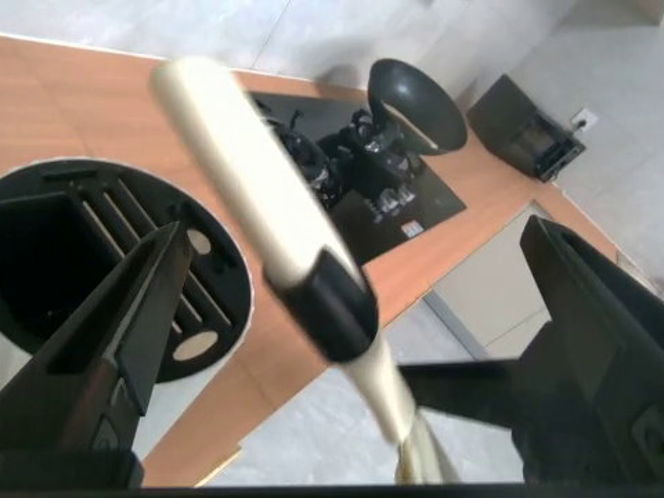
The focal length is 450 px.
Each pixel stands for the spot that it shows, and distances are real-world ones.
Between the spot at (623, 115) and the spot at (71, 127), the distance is 182.7cm.
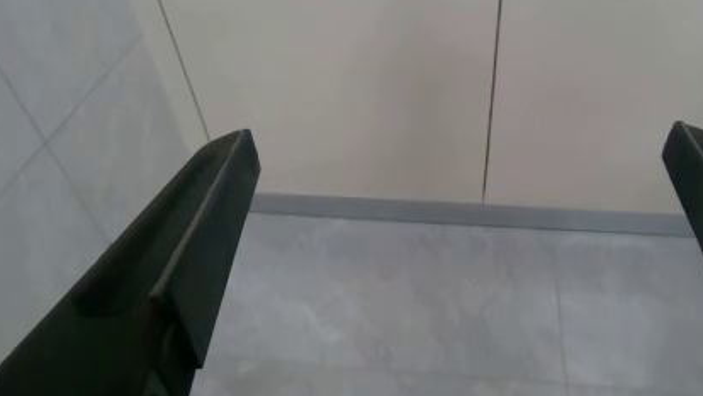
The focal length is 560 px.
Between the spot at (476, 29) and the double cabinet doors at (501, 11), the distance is 3.8cm.
